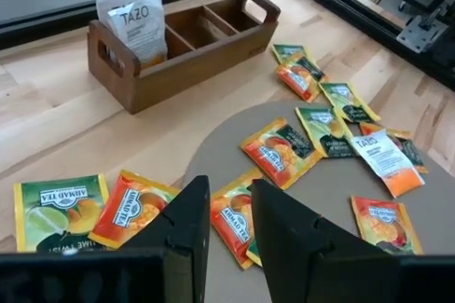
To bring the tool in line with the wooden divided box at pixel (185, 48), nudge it left.
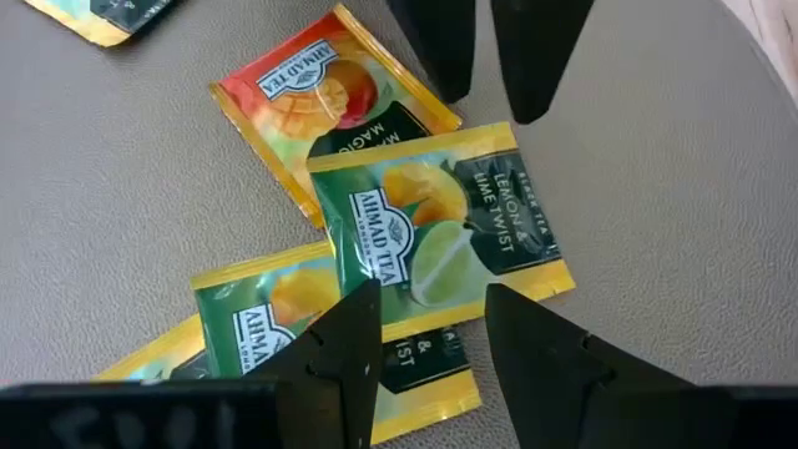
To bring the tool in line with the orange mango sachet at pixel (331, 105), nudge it left.
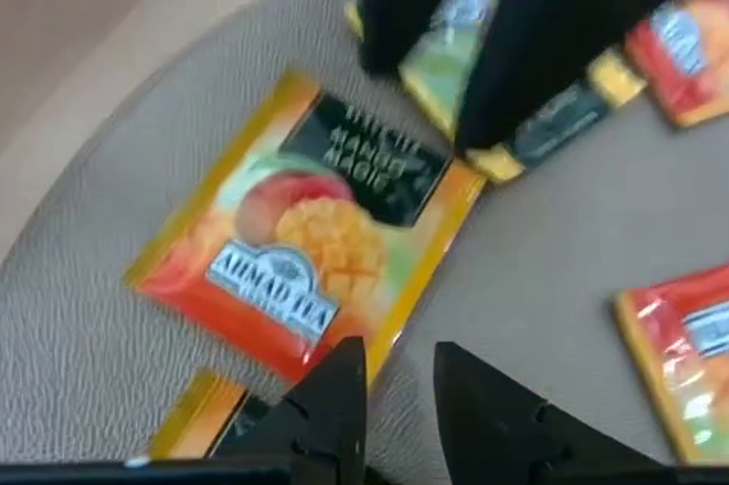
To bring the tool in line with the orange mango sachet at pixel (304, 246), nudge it left.
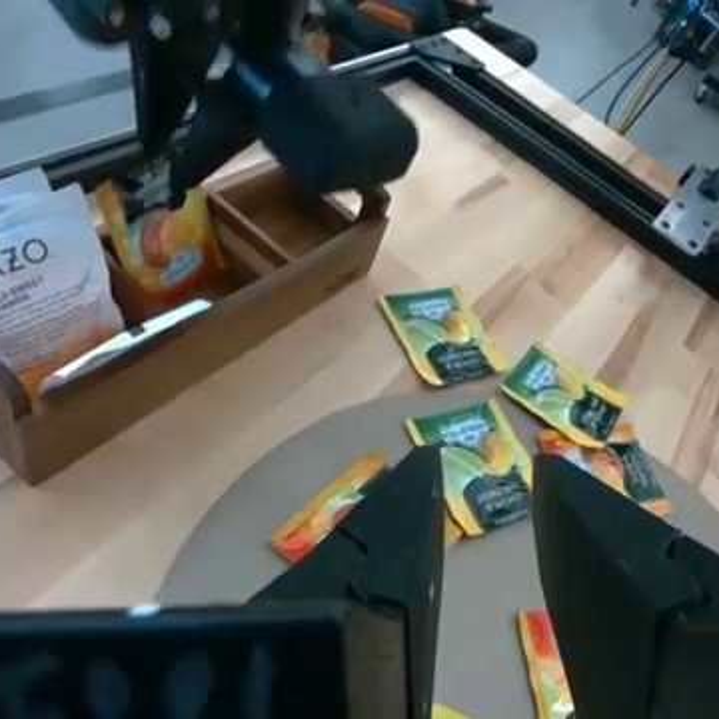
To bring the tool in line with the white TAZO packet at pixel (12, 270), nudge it left.
